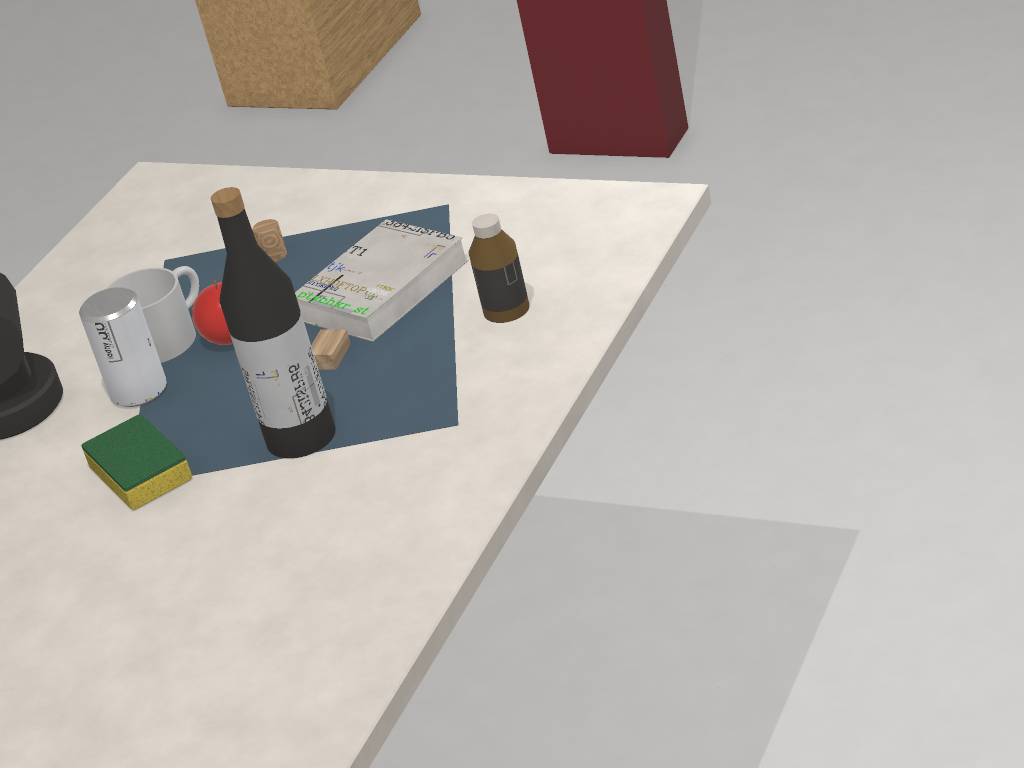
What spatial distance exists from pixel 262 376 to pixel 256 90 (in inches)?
110.04

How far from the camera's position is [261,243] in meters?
2.649

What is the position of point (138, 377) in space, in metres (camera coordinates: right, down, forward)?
(-0.413, -0.007, 2.437)

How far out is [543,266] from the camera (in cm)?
253.3

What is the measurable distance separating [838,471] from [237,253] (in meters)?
1.550

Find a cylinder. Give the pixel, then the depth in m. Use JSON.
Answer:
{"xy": [270, 239], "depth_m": 2.645}

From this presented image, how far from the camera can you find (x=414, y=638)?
6.700ft

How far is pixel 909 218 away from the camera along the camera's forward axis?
160.28 inches

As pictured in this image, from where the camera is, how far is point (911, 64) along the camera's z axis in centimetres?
455.0

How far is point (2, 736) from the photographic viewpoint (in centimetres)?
204.4

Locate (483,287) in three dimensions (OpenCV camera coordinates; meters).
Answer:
(-0.031, -0.106, 2.433)

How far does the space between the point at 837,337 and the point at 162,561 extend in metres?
1.852

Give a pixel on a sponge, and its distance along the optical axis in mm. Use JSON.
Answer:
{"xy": [136, 461], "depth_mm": 2313}

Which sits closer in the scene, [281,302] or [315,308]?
[281,302]

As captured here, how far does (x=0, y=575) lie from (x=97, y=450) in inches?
6.93

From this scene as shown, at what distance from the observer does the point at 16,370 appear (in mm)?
2428

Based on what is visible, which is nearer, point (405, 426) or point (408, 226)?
point (405, 426)

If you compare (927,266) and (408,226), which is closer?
(408,226)

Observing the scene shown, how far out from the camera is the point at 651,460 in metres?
3.625
